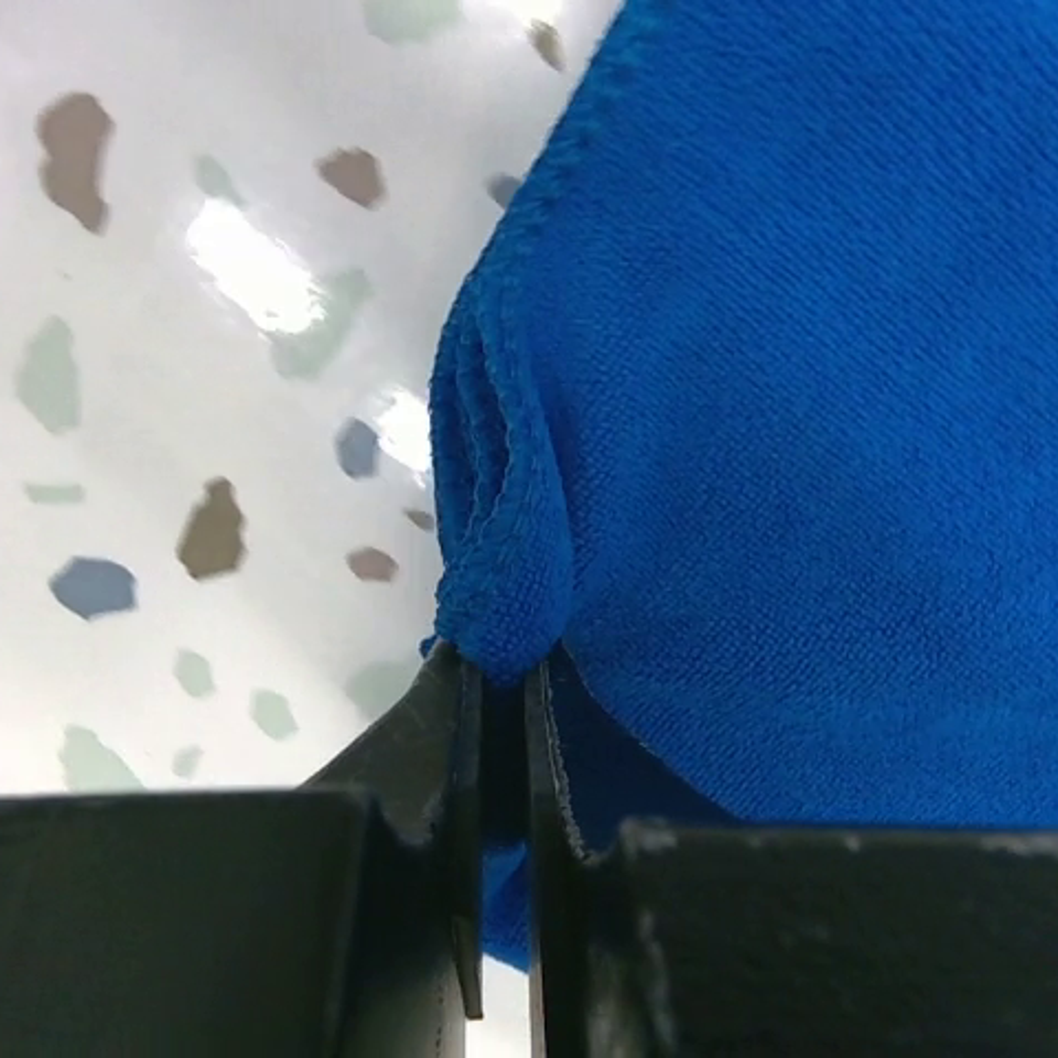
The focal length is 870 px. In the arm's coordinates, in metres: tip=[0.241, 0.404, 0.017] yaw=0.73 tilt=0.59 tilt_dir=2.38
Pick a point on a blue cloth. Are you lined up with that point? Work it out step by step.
Blue cloth: at (816, 380)
Where the gripper would land: (506, 636)
Offset right in the picture ≈ 0.048 m
Offset up in the picture ≈ 0.046 m
Picture right, in the arm's axes = (cos(yaw), sin(yaw)) = (cos(0.73), sin(0.73)) = (0.745, 0.667)
Picture up, in the arm's axes = (-sin(yaw), cos(yaw)) = (-0.667, 0.745)
Move = offset right × picture right + offset up × picture up = 0.048 × (0.745, 0.667) + 0.046 × (-0.667, 0.745) = (0.005, 0.066) m
New position = tip + move = (0.241, 0.404) + (0.005, 0.066) = (0.246, 0.470) m
Distance to move = √(0.005² + 0.066²) = 0.066 m
Lined up (within 0.02 m)? 0.066 ≥ 0.02, so no
